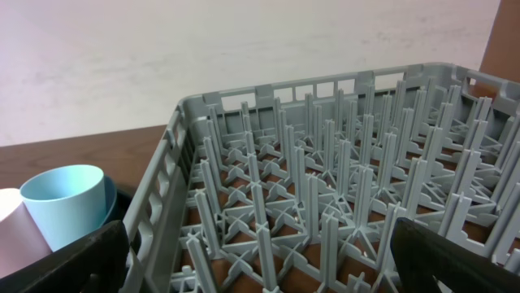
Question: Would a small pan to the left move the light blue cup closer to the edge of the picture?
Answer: no

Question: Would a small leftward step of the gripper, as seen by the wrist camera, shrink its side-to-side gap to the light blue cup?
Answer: yes

